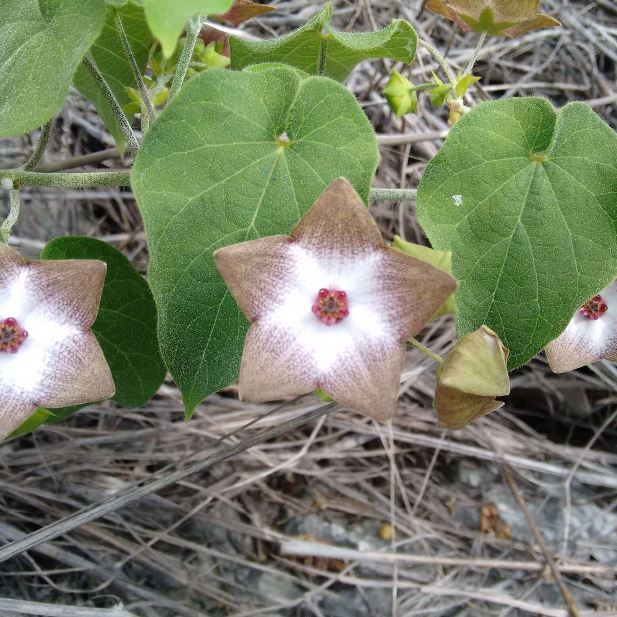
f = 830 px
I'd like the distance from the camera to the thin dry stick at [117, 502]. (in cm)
23.6 cm
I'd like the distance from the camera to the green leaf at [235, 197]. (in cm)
19.4 cm
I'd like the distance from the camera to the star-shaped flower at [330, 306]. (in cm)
19.1 cm
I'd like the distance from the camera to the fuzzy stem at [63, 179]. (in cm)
21.6 cm
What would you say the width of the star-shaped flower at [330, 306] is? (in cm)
4.8 cm
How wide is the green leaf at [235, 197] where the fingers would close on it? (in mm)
53 mm
